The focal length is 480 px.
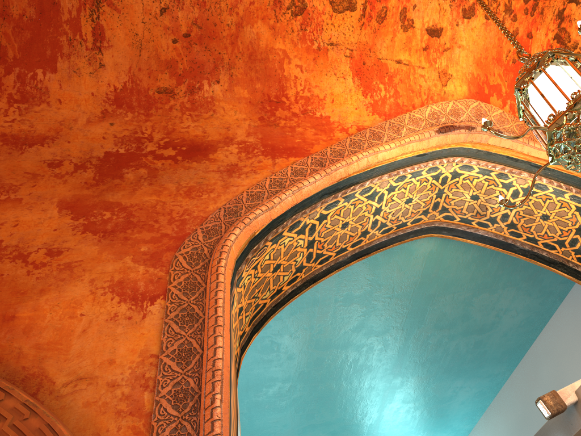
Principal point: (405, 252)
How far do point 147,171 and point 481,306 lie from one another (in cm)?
428

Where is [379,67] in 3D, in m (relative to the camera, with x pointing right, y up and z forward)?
(-0.25, 1.52, 3.97)

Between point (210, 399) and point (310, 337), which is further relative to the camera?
point (310, 337)

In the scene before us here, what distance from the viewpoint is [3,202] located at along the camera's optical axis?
266 centimetres

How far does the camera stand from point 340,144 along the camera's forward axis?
3629 mm

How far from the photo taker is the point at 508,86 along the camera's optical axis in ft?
14.2

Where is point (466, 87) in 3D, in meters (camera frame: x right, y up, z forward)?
(0.49, 1.44, 4.20)

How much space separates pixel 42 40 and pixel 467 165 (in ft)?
10.6

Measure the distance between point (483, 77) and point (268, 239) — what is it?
94.6 inches

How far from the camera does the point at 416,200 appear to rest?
4.35m

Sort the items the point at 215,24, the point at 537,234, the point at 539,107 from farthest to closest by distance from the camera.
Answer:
the point at 537,234 > the point at 215,24 > the point at 539,107

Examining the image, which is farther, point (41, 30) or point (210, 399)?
point (41, 30)

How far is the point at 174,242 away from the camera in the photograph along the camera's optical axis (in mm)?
2710

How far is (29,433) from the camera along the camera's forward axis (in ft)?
6.14

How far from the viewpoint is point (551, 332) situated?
690 cm

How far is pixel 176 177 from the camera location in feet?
10.1

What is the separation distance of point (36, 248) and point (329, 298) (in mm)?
3071

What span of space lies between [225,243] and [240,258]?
0.21m

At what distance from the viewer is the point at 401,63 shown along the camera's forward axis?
4.03m

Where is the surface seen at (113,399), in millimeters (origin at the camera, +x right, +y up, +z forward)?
(-1241, -626, 2063)

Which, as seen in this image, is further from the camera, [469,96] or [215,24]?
[469,96]

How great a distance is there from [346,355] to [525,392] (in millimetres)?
3099

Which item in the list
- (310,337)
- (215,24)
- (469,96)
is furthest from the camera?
(310,337)
